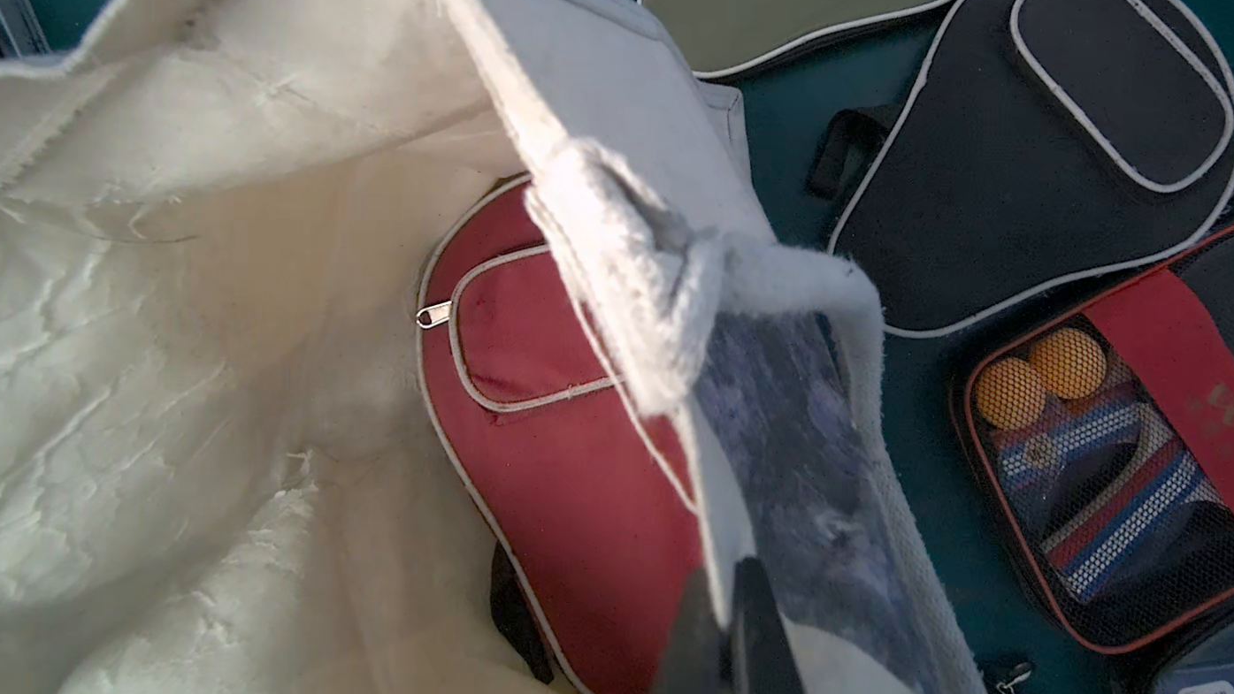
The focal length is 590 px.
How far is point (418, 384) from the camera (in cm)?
32.5
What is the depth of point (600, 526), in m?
0.308
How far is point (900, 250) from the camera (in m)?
0.348
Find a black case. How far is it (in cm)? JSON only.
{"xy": [1038, 154], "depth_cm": 35.9}
